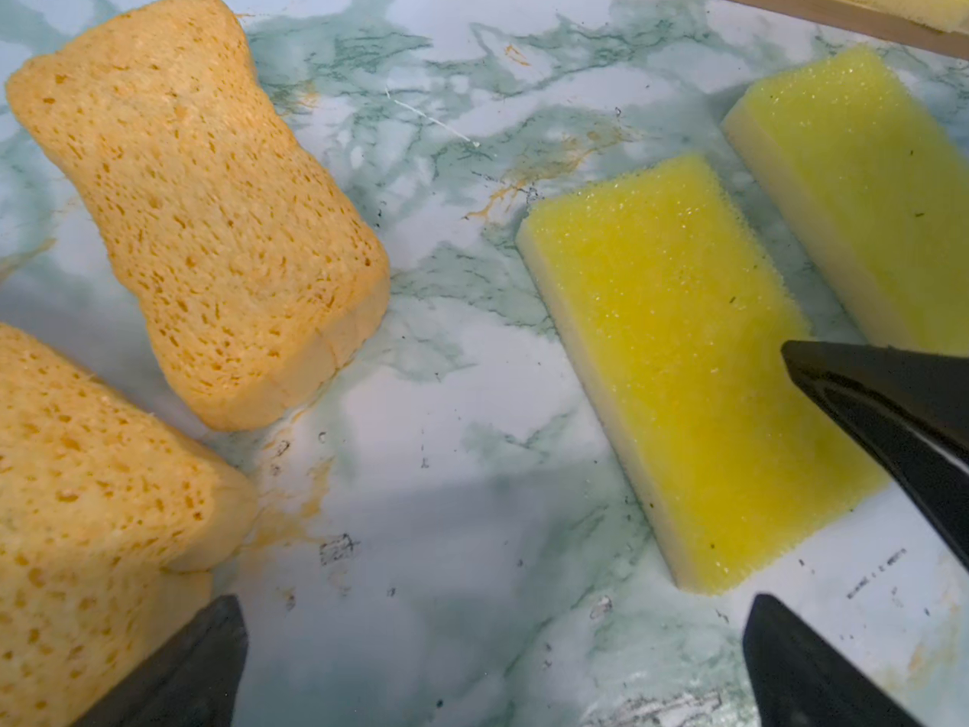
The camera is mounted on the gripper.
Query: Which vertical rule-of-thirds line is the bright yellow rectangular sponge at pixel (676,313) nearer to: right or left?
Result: right
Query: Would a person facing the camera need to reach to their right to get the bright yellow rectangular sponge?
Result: no
